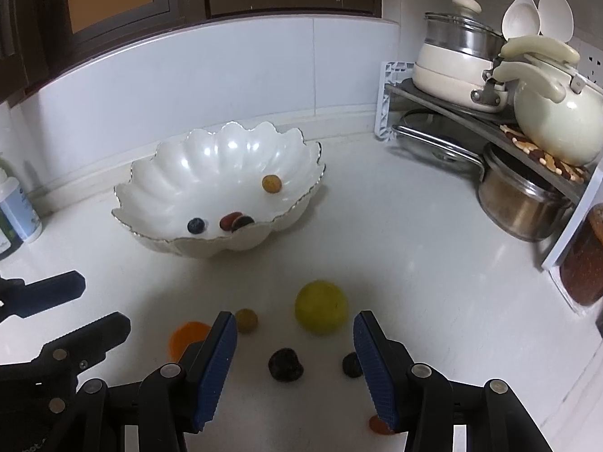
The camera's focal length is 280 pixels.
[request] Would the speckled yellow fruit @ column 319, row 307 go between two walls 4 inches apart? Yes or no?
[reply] yes
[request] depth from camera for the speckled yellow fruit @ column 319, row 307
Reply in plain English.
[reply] The photo places the speckled yellow fruit @ column 319, row 307 at a depth of 8.8 inches.
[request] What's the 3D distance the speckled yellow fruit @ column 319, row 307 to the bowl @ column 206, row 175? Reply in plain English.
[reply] In the real scene, the speckled yellow fruit @ column 319, row 307 and the bowl @ column 206, row 175 are separated by 12.2 inches, point to point.
